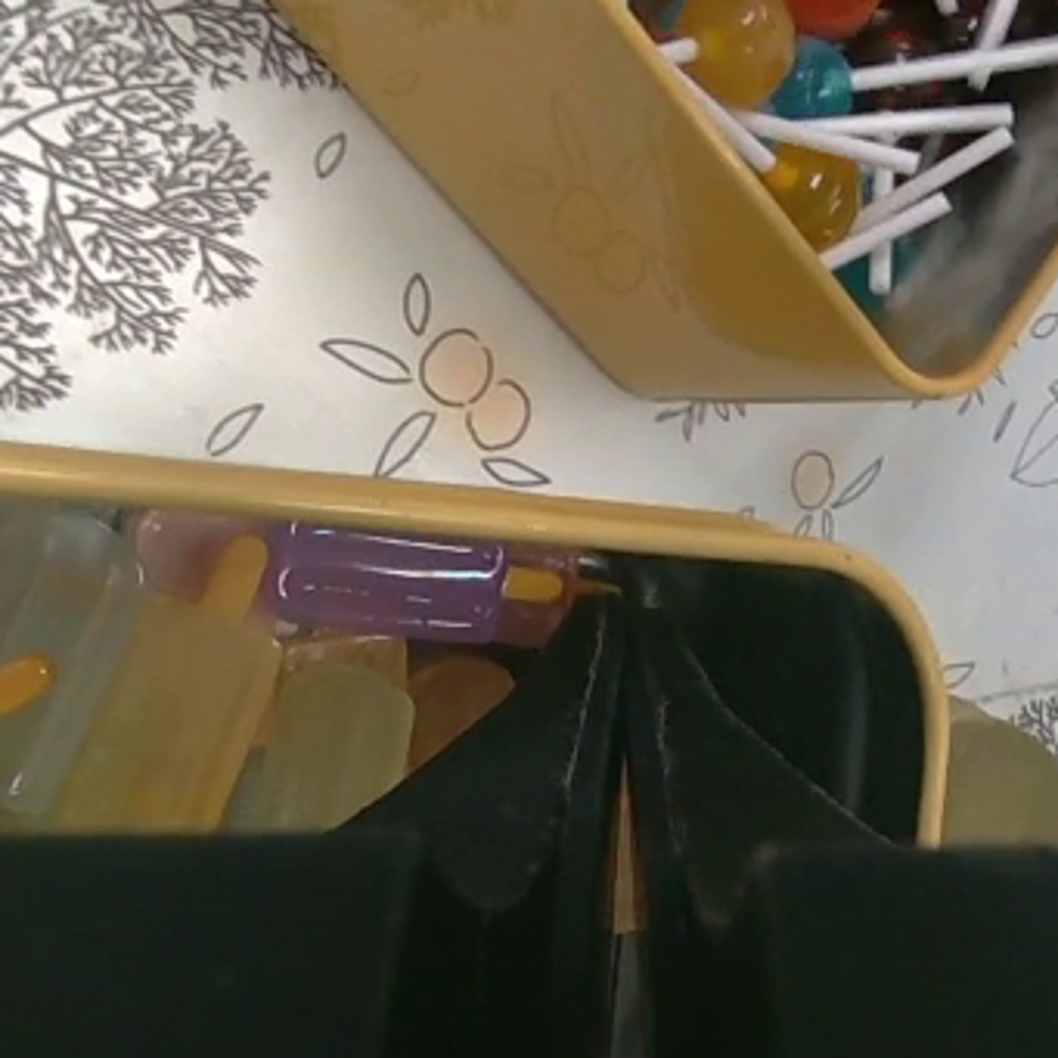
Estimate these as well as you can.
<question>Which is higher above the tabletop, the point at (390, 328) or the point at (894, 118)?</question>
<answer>point at (894, 118)</answer>
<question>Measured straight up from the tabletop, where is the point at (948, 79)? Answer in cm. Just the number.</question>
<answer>2.2</answer>
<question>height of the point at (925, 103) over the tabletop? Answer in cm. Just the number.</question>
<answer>2.0</answer>
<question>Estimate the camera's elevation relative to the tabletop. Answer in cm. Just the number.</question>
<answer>13.6</answer>
